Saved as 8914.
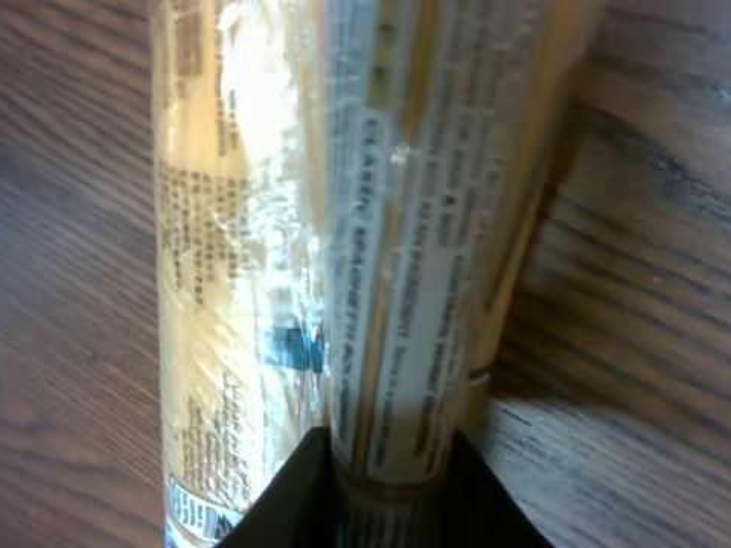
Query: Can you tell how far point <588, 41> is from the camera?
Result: 82 millimetres
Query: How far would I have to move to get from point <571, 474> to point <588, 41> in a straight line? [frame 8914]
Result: 86 millimetres
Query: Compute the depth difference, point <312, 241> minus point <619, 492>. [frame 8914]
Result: -20 millimetres
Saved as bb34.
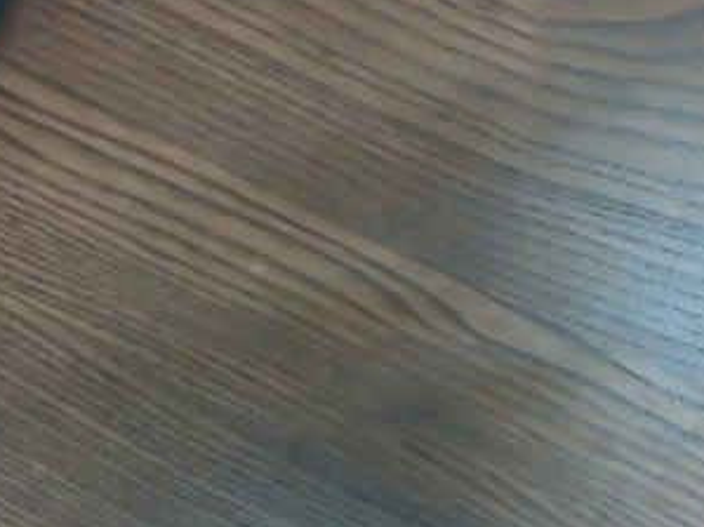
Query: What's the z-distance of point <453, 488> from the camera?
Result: 248 millimetres
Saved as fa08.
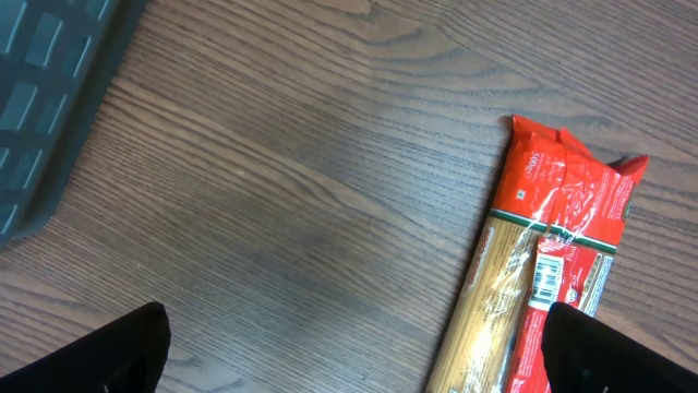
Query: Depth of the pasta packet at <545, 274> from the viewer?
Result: 211 millimetres
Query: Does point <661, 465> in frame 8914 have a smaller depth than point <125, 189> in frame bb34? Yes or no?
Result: yes
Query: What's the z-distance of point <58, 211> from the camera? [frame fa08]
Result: 255 millimetres
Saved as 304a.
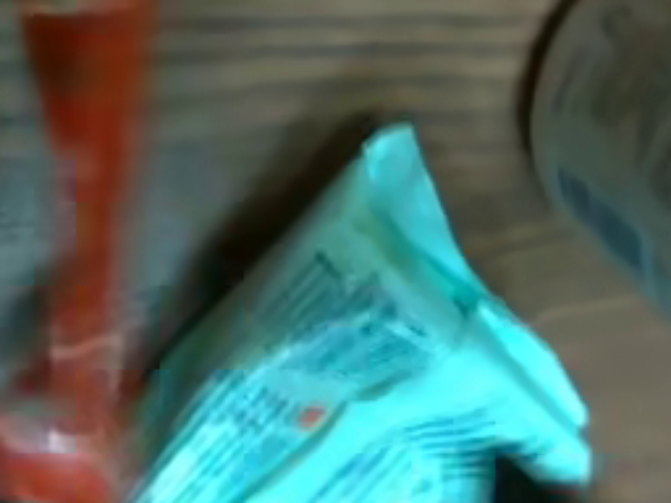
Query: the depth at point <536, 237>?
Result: 182 millimetres
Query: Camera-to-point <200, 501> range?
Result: 162 millimetres
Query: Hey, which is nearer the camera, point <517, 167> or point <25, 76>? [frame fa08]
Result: point <25, 76>
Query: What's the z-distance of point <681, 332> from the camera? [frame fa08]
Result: 254 millimetres
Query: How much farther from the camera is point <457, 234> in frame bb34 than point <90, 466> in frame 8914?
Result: 70 millimetres
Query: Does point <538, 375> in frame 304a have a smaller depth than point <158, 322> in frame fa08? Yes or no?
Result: no
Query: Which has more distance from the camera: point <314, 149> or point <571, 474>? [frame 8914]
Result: point <571, 474>
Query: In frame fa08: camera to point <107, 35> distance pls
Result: 219 millimetres
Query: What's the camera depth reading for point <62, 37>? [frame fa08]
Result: 183 millimetres
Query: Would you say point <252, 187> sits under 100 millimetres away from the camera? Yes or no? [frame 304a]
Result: no
